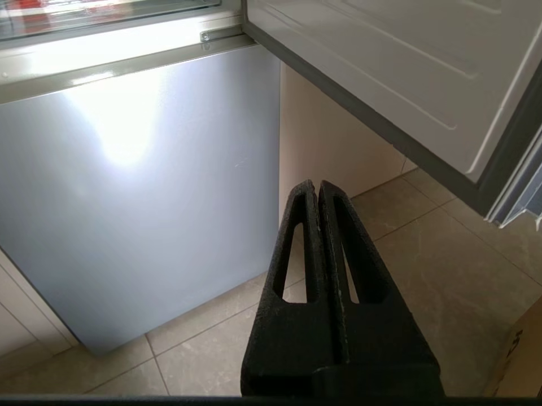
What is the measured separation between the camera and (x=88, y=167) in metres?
0.695

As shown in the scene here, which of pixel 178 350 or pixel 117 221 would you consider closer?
pixel 117 221

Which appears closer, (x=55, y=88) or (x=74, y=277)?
(x=55, y=88)

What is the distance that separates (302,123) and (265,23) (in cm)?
39.4

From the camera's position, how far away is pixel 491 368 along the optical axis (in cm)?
104.4

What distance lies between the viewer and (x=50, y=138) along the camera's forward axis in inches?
24.78

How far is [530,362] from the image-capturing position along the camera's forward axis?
0.783 metres

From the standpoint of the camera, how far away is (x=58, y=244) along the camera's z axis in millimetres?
762

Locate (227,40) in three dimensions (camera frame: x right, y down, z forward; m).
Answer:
(-0.086, -0.327, 0.739)

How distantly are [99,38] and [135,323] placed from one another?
0.758 metres

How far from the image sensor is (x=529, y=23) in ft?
0.909

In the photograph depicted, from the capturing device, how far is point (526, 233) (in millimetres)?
1392

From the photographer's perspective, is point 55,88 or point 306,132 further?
point 306,132

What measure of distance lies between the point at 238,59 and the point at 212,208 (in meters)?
0.374

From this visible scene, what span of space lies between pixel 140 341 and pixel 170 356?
107 mm

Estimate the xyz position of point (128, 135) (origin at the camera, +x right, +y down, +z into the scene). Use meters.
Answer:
(-0.267, -0.127, 0.697)

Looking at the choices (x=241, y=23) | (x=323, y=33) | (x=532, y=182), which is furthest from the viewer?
(x=241, y=23)

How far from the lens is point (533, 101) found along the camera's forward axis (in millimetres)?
295

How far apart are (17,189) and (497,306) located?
4.478 feet

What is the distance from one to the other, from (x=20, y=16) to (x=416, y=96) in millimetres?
630

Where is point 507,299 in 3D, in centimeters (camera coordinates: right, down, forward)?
(80.4, 33.0, 119.8)

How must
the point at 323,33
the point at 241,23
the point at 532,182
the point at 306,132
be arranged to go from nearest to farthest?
1. the point at 532,182
2. the point at 323,33
3. the point at 241,23
4. the point at 306,132

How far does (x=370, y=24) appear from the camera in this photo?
442 millimetres
